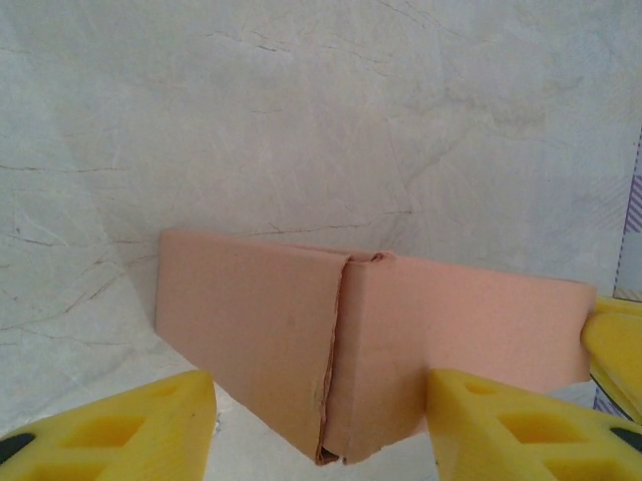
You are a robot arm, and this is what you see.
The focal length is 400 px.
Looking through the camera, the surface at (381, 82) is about 215 mm away.
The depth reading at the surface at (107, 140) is 135 mm.
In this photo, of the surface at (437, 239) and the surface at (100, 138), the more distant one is the surface at (437, 239).
